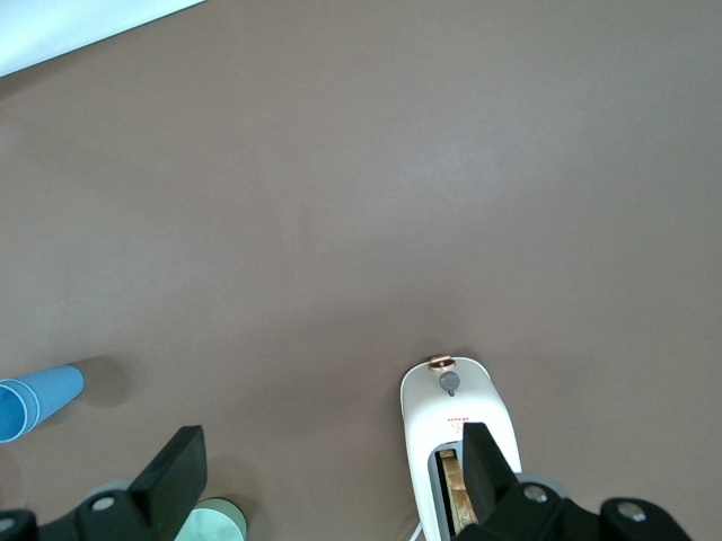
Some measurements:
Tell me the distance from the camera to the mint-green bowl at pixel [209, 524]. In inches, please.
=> 26.5 inches
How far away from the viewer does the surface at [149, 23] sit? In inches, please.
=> 25.1 inches
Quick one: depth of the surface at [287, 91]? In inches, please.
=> 24.9 inches
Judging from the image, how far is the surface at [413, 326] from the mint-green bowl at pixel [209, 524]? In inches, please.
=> 17.4 inches
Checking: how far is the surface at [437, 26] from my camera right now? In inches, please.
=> 23.8 inches
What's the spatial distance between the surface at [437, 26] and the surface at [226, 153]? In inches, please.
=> 13.9 inches
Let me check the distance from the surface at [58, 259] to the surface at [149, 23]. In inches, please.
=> 15.5 inches
